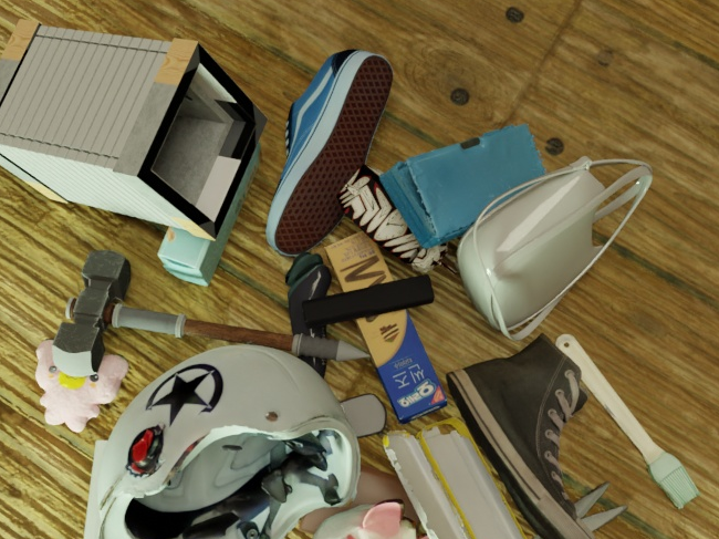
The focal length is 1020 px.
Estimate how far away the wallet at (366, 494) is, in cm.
106.7
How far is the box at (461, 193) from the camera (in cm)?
105.1
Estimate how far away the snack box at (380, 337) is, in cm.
108.6
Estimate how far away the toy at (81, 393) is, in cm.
108.7
